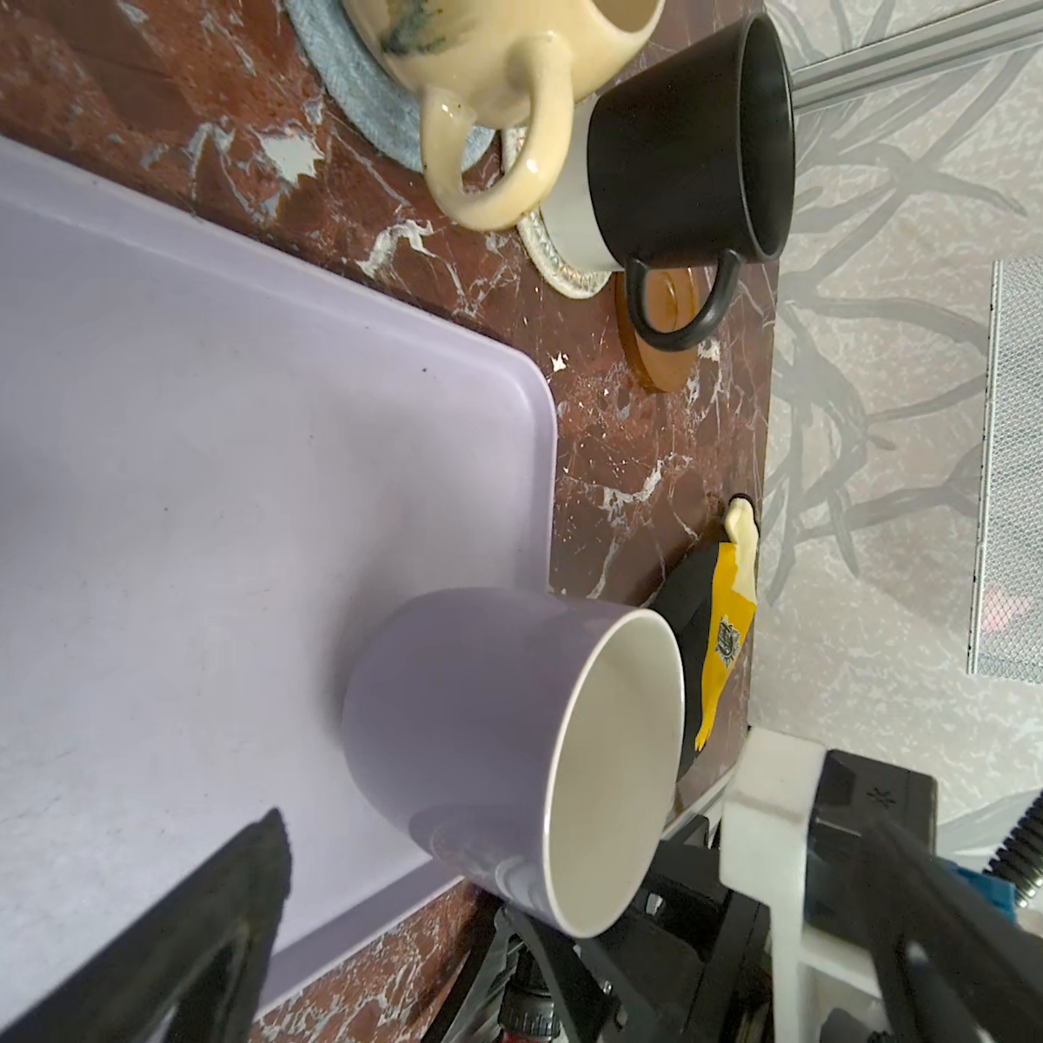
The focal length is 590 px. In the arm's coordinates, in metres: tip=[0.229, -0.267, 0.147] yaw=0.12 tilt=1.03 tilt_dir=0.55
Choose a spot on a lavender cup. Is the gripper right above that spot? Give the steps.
Lavender cup: pixel (511, 719)
Going straight down, the gripper lands at: (165, 686)
Offset right in the image ≈ 0.043 m
Offset up in the image ≈ -0.004 m
Image right, in the arm's axes = (cos(yaw), sin(yaw)) = (cos(0.12), sin(0.12)) = (0.993, 0.120)
Image up, in the arm's axes = (-sin(yaw), cos(yaw)) = (-0.120, 0.993)
Move = offset right × image right + offset up × image up = 0.043 × (0.993, 0.120) + (-0.004) × (-0.120, 0.993) = (0.043, 0.001) m
Goal = tip + move = (0.229, -0.267) + (0.043, 0.001) = (0.272, -0.266) m
Length of the move = √(0.043² + 0.001²) = 0.043 m
Lined up (within 0.02 m)? 0.043 ≥ 0.02, so no
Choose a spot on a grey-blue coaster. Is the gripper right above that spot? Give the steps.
Grey-blue coaster: pixel (383, 110)
Going straight down, the gripper lands at: (165, 686)
Offset right in the image ≈ 0.079 m
Offset up in the image ≈ 0.178 m
Image right, in the arm's axes = (cos(yaw), sin(yaw)) = (cos(0.12), sin(0.12)) = (0.993, 0.120)
Image up, in the arm's axes = (-sin(yaw), cos(yaw)) = (-0.120, 0.993)
Move = offset right × image right + offset up × image up = 0.079 × (0.993, 0.120) + 0.178 × (-0.120, 0.993) = (0.057, 0.186) m
Goal = tip + move = (0.229, -0.267) + (0.057, 0.186) = (0.286, -0.081) m
Length of the move = √(0.057² + 0.186²) = 0.195 m
Lined up (within 0.02 m)? 0.195 ≥ 0.02, so no
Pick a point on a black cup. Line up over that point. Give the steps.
Black cup: pixel (690, 128)
Going straight down, the gripper lands at: (165, 686)
Offset right in the image ≈ 0.159 m
Offset up in the image ≈ 0.182 m
Image right, in the arm's axes = (cos(yaw), sin(yaw)) = (cos(0.12), sin(0.12)) = (0.993, 0.120)
Image up, in the arm's axes = (-sin(yaw), cos(yaw)) = (-0.120, 0.993)
Move = offset right × image right + offset up × image up = 0.159 × (0.993, 0.120) + 0.182 × (-0.120, 0.993) = (0.136, 0.200) m
Goal = tip + move = (0.229, -0.267) + (0.136, 0.200) = (0.365, -0.067) m
Length of the move = √(0.136² + 0.200²) = 0.242 m
Lined up before the move (within 0.02 m)? 0.242 ≥ 0.02, so no
